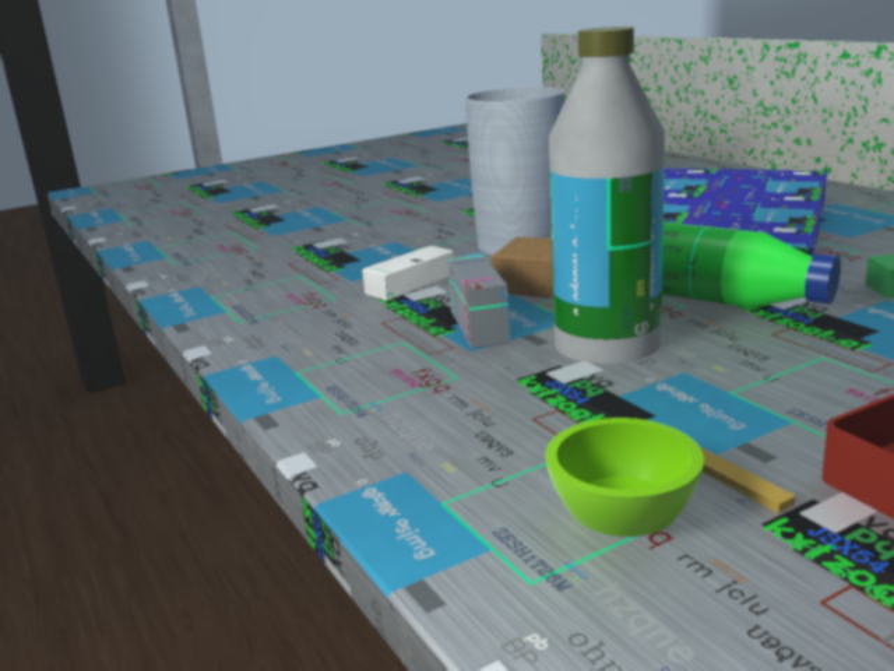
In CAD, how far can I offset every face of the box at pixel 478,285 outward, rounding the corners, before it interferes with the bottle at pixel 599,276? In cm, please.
2.8
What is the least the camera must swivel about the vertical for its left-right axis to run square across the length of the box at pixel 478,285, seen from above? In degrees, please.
8
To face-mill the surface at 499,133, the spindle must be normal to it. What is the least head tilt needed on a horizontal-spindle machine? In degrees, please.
0
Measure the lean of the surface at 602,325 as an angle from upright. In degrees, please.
0
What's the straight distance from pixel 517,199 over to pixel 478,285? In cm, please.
18.2
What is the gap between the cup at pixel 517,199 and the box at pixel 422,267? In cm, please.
5.4
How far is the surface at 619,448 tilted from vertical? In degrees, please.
20
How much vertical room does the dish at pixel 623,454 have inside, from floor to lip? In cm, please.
2.3
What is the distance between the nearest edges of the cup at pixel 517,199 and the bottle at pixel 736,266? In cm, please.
8.2
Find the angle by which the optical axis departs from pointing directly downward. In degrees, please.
68
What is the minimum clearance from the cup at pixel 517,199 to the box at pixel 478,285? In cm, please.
11.5
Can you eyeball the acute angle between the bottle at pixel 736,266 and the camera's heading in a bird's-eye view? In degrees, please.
52
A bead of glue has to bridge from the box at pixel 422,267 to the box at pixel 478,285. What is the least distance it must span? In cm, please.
5.6
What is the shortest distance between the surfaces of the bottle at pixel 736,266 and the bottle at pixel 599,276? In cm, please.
4.0
